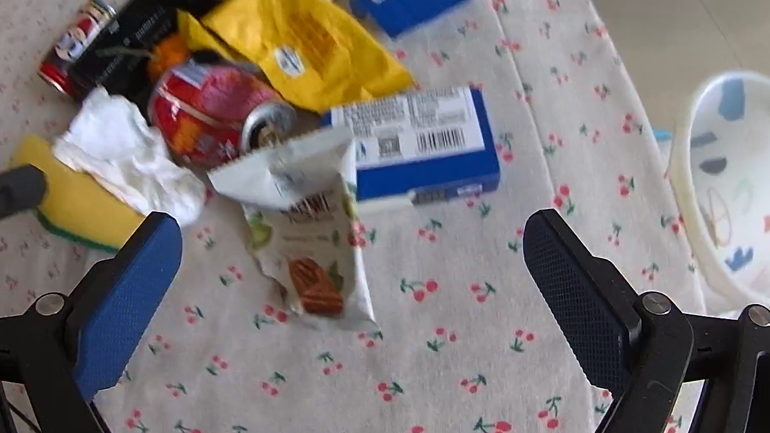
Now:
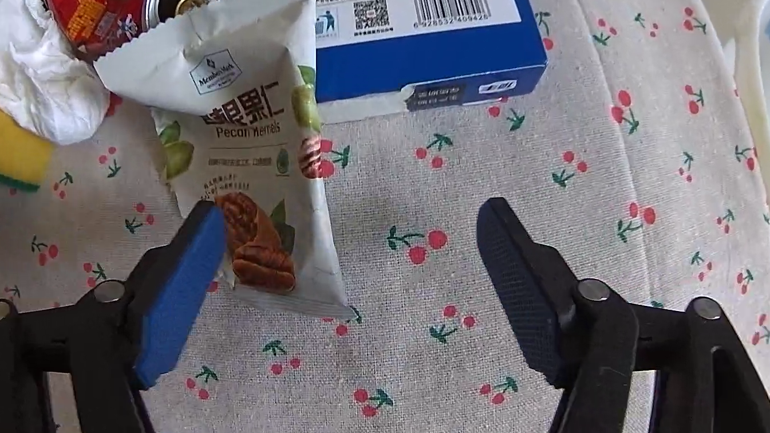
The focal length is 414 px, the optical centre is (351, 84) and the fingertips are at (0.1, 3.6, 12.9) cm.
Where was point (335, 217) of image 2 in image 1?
[367, 271]
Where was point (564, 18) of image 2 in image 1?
[523, 136]
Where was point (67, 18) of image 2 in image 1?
[172, 135]
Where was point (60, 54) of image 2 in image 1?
[168, 162]
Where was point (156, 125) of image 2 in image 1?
[245, 214]
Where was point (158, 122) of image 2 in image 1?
[247, 212]
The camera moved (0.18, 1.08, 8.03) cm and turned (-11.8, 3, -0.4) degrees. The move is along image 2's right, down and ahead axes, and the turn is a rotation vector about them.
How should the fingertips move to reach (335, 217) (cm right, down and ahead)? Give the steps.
In image 1: (367, 271)
Lens distortion: too large to triangulate
Depth ~ 12.8 cm
Right of the camera ~ -0.5 cm
Down from the camera ~ 4.3 cm
Offset = (right, down, depth) - fingertips = (-0.5, 4.3, 12.8) - (0.1, 3.6, 12.9) = (-0.6, 0.7, -0.1) cm
Between the fingers? yes
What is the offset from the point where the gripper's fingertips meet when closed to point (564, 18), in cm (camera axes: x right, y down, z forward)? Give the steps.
In image 1: (523, 136)
Lens distortion: too large to triangulate
Depth ~ 14.8 cm
Right of the camera ~ 8.5 cm
Down from the camera ~ -2.6 cm
Offset = (right, down, depth) - fingertips = (8.5, -2.6, 14.8) - (0.1, 3.6, 12.9) = (8.4, -6.2, 1.9) cm
Between the fingers? no
